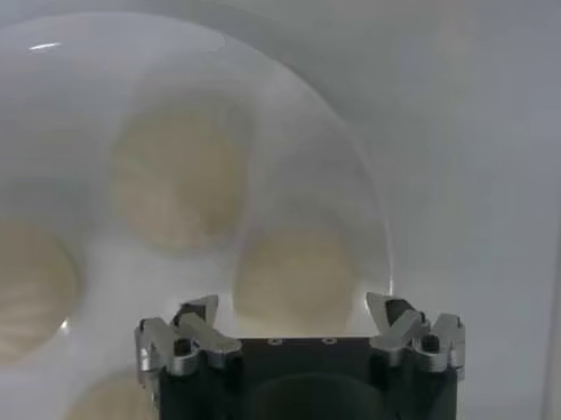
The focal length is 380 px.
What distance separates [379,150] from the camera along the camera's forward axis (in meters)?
0.275

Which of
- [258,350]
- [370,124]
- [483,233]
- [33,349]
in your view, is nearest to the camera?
[258,350]

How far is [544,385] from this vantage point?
0.341 meters

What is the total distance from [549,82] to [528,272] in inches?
6.43

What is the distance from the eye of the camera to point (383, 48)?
27.4cm

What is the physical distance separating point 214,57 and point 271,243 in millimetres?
123

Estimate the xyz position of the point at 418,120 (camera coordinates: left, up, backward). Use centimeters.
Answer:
(-10.4, 6.7, -28.5)

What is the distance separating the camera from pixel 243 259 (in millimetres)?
245

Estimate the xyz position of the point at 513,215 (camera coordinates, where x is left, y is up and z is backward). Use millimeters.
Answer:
(-196, -4, -317)

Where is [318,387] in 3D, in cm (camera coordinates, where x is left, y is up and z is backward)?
(-1.3, -6.3, -13.2)

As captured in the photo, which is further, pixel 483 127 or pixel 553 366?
pixel 553 366

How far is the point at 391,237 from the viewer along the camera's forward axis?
276 mm

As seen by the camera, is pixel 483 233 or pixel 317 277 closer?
pixel 317 277

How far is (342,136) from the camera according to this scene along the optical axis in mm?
257

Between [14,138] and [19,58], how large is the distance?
4.4 centimetres

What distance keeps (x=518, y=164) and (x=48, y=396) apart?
1.248 feet

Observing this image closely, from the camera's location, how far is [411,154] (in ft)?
0.933

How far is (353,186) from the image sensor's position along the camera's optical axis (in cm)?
26.1

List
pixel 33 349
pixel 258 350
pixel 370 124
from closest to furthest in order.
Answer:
pixel 258 350 < pixel 33 349 < pixel 370 124

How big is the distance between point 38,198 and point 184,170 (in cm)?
8.3

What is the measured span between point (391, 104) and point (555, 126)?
0.543ft

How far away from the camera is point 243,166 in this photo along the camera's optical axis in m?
0.242

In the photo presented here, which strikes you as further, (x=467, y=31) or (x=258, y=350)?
(x=467, y=31)
